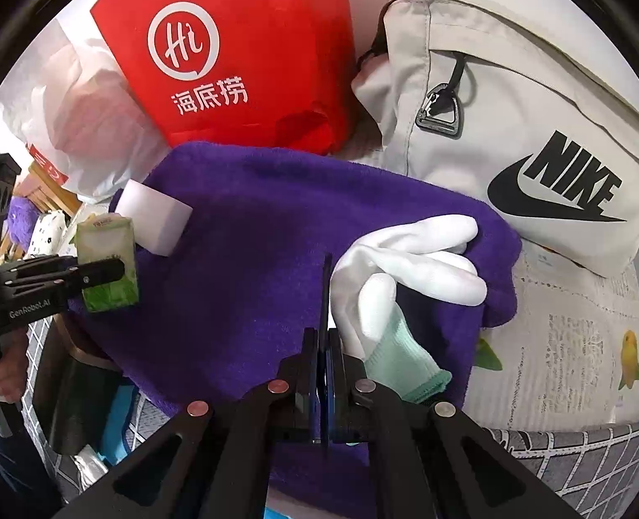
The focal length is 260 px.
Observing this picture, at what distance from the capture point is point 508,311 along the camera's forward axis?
0.119m

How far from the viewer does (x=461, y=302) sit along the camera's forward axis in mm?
113

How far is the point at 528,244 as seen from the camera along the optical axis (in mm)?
165

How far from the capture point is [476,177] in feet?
0.484

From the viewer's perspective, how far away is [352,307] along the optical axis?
0.123 metres

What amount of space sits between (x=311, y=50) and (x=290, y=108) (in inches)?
2.26

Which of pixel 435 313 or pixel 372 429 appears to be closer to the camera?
pixel 372 429

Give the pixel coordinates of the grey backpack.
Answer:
[523,124]

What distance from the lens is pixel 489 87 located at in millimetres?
110

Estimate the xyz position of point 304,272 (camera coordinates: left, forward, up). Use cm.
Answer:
(1.1, 18.0, -0.9)

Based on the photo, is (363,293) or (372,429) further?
(363,293)

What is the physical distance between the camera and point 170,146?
0.274 metres

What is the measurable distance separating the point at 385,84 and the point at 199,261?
21.2cm

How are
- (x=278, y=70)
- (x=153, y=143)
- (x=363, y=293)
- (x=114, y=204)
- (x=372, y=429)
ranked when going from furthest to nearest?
(x=153, y=143)
(x=114, y=204)
(x=278, y=70)
(x=363, y=293)
(x=372, y=429)

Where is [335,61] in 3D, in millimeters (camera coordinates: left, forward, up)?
(-13, 167, 166)

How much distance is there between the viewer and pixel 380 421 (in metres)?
0.059

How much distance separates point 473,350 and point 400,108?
0.169m

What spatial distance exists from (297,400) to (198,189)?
0.243m
